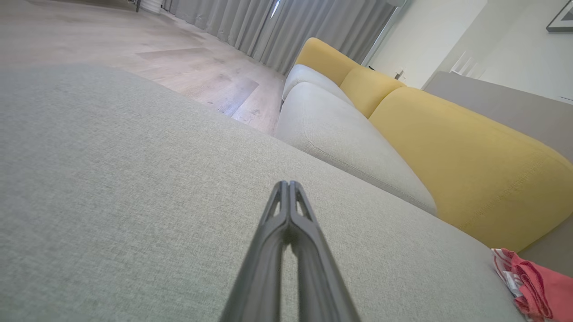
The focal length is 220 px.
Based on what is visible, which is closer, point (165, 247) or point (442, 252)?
point (165, 247)

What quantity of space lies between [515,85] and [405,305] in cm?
180.7

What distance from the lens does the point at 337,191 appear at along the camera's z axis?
34.2 cm

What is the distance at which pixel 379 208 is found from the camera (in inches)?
14.38

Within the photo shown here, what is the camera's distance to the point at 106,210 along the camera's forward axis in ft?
0.51

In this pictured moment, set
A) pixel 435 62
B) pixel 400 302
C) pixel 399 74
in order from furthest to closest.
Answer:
pixel 399 74, pixel 435 62, pixel 400 302

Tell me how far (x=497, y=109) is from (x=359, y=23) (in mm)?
2698

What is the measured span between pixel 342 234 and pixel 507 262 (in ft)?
1.38

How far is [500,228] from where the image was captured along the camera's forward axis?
2.187 feet

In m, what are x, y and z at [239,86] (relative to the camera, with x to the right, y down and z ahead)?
(-0.398, -0.730, 1.883)

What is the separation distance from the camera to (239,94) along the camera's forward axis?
1701 millimetres

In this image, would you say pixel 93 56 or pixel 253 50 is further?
pixel 253 50

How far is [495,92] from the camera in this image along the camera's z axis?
3.660ft

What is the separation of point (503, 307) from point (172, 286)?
461mm

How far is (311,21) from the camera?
10.143 feet

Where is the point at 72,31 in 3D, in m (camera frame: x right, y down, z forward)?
(-1.223, -0.797, 1.176)

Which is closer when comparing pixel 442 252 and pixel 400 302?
pixel 400 302

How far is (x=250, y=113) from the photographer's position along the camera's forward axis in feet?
4.91

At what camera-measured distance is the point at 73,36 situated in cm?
114.6

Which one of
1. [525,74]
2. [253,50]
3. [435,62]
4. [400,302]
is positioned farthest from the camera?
[253,50]

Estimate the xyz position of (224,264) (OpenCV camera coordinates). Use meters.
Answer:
(-0.046, 0.072, 0.165)

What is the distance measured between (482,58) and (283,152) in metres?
2.07

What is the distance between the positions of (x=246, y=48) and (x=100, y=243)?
146.30 inches
